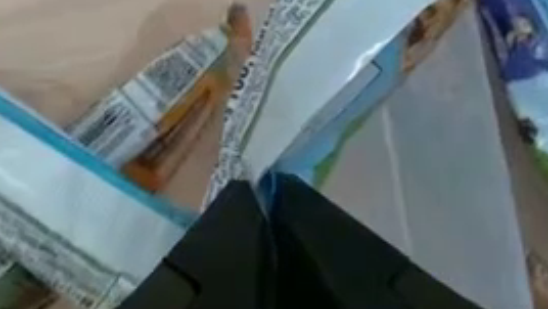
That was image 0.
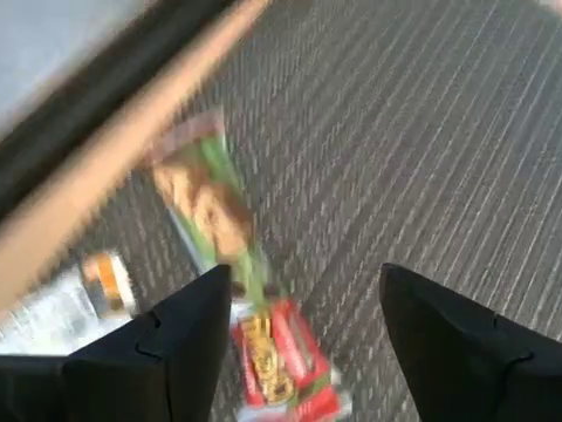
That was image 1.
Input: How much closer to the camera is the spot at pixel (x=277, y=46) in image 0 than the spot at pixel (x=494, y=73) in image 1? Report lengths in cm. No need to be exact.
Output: 10 cm
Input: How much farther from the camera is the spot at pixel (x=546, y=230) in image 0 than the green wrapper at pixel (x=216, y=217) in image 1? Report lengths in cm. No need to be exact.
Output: 9 cm
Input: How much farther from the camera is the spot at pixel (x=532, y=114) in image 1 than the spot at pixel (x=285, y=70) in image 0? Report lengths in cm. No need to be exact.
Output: 10 cm
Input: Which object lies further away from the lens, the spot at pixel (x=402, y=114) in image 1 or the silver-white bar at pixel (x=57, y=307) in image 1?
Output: The spot at pixel (x=402, y=114) in image 1
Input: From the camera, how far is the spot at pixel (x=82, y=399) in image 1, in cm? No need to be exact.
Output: 4 cm
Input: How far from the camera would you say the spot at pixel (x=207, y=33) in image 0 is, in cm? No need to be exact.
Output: 16 cm
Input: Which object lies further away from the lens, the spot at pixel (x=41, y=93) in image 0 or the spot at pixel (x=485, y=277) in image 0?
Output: The spot at pixel (x=485, y=277) in image 0
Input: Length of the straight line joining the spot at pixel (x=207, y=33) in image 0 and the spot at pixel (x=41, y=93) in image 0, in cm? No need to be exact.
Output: 5 cm
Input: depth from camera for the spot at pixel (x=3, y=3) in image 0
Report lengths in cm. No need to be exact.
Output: 17 cm
